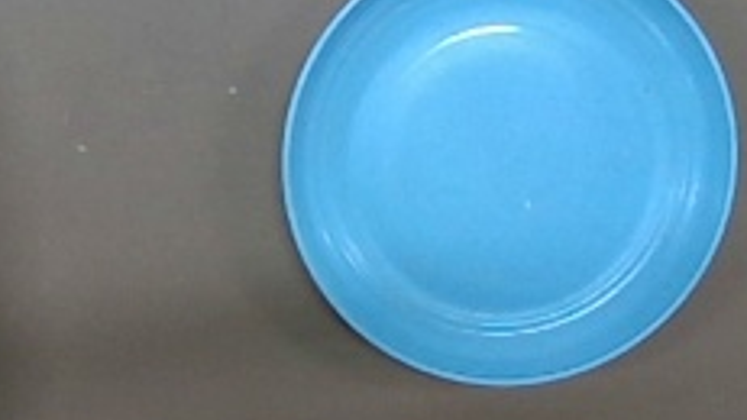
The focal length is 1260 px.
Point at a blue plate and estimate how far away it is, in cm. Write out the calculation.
Location: (509, 137)
Edges: (286, 158), (735, 158)
Size in the image = 735 − 286 = 449 px
Real size ≈ 19.8 cm
Depth = focal length × real size / size in the image = 1260 × 19.8 / 449 = 55.6 cm
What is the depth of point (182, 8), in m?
0.559
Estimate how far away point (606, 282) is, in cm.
57.0
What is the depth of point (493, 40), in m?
0.555
